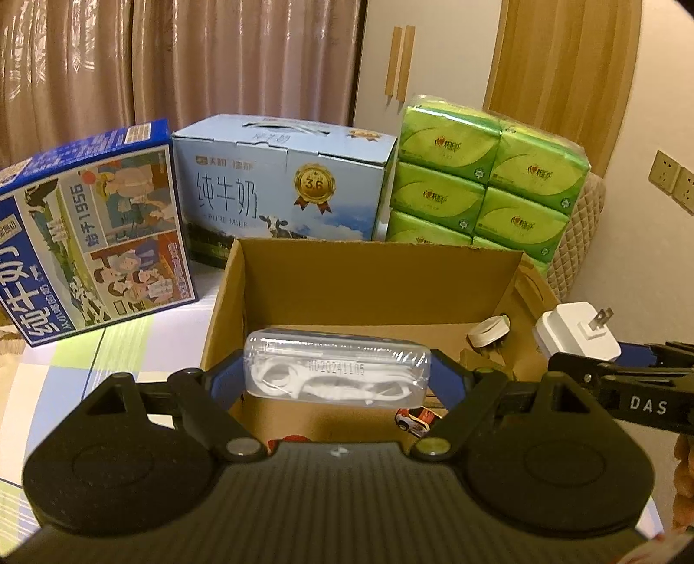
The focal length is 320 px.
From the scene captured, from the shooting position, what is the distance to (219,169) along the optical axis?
13.77 inches

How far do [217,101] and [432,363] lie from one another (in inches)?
50.32

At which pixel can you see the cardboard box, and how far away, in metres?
(372,277), 0.345 metres

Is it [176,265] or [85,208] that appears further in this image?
[176,265]

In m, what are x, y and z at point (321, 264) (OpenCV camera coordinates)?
(-0.018, -0.011, 0.329)

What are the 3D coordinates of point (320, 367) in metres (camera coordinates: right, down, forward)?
(-0.007, 0.037, 0.125)

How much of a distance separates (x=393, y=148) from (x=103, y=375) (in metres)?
0.440

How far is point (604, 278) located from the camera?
0.682m

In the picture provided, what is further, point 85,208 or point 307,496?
point 85,208

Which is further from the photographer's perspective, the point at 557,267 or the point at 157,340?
the point at 557,267

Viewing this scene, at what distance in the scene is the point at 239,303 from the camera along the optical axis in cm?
29.4

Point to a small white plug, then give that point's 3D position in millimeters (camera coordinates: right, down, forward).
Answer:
(574, 330), at (154, 36, 169)

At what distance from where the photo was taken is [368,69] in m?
0.960

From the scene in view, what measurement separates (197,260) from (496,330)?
1.412 feet

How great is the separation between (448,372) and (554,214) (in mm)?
371

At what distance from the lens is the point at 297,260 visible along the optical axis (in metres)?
0.323

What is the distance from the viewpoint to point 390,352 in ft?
0.422

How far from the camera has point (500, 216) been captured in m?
0.403

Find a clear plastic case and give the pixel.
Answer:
[337, 372]

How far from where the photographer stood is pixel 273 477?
5.1 cm
